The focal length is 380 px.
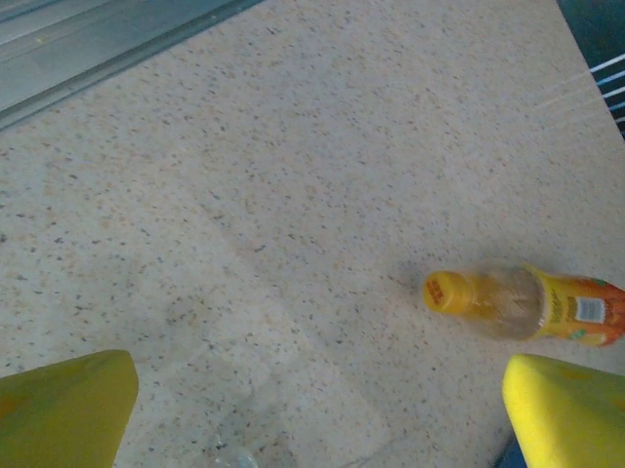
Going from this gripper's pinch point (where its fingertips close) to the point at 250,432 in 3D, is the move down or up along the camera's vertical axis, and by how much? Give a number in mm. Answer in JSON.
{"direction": "down", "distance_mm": 87}

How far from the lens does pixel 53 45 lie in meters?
0.209

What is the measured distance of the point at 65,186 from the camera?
19.9 centimetres

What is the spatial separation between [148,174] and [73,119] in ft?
0.154

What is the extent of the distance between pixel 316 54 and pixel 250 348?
21.3 cm

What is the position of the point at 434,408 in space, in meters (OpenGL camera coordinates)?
(0.096, -0.138, -0.298)

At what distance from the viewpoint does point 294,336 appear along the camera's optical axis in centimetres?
25.0

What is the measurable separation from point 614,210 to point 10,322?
0.587 m

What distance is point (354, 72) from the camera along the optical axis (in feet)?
0.966

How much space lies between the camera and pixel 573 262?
0.406 metres

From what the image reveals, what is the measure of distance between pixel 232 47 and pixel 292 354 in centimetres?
20.6

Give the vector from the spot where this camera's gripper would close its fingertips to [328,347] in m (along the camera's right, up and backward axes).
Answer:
(0.010, -0.044, -0.168)

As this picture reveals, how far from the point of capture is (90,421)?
0.253ft

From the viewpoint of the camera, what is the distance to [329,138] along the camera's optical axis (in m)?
0.278

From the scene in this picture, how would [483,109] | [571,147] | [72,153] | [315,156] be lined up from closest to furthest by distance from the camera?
[72,153]
[315,156]
[483,109]
[571,147]

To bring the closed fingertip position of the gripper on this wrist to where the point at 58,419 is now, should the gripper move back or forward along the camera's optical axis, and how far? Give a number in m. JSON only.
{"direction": "back", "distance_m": 0.025}

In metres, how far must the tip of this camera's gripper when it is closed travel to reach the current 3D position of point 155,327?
0.150

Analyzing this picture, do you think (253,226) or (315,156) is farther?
(315,156)

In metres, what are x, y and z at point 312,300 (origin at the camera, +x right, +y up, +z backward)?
(0.000, -0.046, -0.258)

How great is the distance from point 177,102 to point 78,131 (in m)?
0.057

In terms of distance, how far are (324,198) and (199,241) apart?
9.2 centimetres

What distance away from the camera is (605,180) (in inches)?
17.86

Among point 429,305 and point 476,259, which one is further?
point 476,259

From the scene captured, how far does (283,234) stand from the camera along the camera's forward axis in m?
0.254

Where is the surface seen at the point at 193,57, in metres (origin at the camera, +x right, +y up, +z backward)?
(-0.075, 0.111, -0.238)

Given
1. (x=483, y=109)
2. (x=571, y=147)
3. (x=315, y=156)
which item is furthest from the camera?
(x=571, y=147)

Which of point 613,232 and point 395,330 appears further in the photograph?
point 613,232
